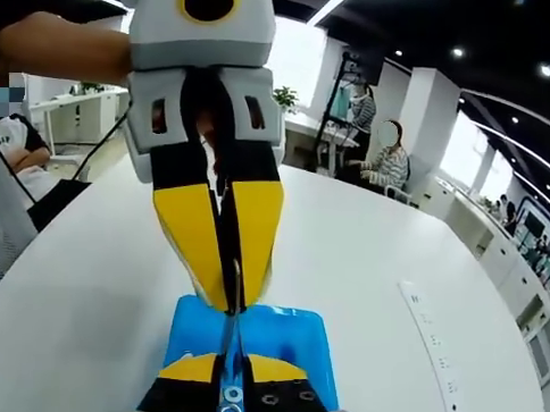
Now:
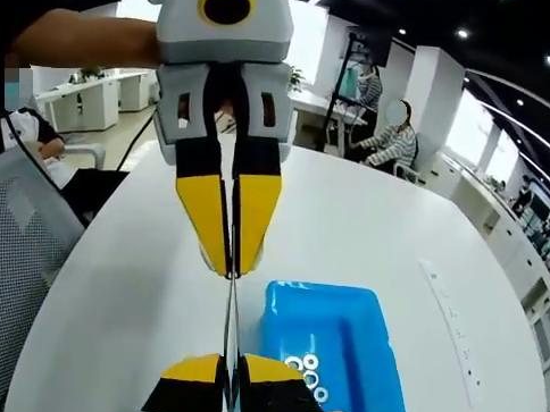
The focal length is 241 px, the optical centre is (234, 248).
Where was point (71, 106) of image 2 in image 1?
[68, 117]
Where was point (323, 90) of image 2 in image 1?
[317, 112]
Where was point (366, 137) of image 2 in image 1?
[358, 160]
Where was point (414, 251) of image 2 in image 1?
[392, 271]
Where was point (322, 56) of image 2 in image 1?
[319, 79]
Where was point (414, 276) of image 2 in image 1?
[389, 299]
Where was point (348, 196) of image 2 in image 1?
[321, 213]
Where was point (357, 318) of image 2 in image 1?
[301, 346]
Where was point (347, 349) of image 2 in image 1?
hidden
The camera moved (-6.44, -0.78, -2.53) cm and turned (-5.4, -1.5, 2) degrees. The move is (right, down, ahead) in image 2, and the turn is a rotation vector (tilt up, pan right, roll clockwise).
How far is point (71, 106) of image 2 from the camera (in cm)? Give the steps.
Match in image 1: (68, 117)
Lens distortion: too large to triangulate
Estimated depth ~ 237.8 cm
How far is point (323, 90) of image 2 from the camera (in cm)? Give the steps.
Match in image 1: (317, 112)
Lens distortion: too large to triangulate
Estimated depth ~ 317.0 cm
